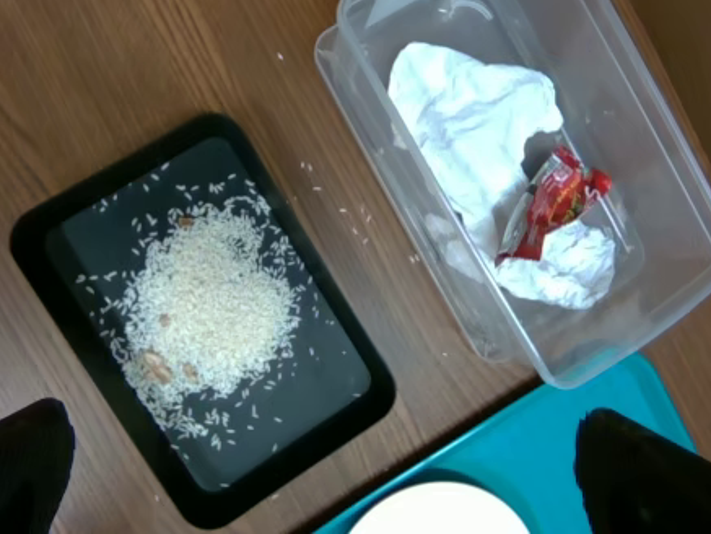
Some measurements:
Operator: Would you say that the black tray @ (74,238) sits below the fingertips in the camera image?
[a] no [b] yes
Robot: [a] no
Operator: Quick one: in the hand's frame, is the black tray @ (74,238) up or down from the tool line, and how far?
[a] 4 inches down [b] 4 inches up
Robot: [a] 4 inches down
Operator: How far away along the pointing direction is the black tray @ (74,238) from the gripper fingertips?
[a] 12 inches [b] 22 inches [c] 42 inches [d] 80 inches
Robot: [a] 12 inches
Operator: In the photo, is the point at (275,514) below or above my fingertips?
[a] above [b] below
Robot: [b] below
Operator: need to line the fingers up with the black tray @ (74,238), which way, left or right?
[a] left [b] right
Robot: [a] left
